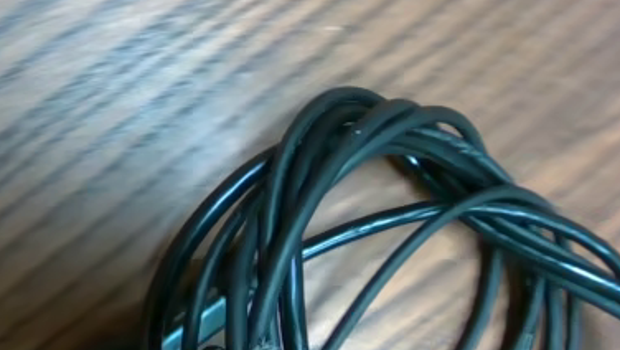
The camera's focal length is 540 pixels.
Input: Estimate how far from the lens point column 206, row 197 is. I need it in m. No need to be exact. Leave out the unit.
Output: 0.13
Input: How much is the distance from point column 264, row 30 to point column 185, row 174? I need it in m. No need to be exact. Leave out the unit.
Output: 0.04
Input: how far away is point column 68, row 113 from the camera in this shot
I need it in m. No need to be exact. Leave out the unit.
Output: 0.12
